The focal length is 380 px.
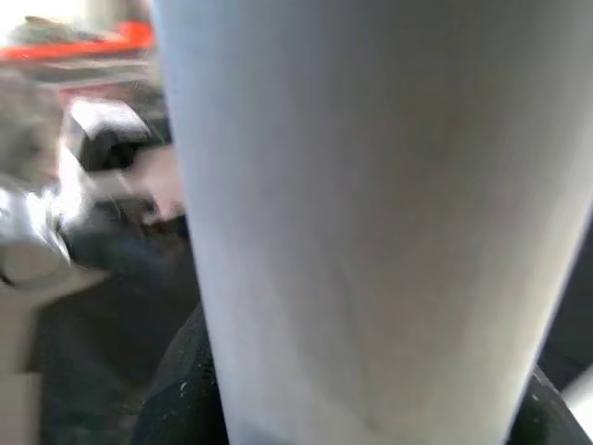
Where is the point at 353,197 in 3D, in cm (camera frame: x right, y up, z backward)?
(0.7, 0.3, -4.9)

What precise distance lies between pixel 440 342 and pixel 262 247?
0.03m

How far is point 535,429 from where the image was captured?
6.2cm

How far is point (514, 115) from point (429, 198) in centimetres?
1.4

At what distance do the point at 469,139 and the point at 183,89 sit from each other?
0.131 ft

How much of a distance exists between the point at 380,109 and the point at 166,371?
5.5 centimetres

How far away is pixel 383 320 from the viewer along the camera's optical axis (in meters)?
0.06

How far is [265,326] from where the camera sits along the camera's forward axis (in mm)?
61

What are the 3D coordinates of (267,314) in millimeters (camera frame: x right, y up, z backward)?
(-5, -15, -60)

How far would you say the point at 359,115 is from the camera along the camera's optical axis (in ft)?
0.15

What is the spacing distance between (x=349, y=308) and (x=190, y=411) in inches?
1.23

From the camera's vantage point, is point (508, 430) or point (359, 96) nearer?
point (359, 96)

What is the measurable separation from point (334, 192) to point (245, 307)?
0.084 feet

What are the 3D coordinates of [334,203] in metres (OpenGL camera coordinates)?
(0.005, 0.002, -0.050)

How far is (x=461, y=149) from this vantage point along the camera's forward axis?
0.05m

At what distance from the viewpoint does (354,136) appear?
4.6 centimetres

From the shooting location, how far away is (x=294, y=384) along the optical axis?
6.2 centimetres

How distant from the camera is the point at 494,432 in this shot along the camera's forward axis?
0.213 ft

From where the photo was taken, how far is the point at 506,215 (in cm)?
4.9
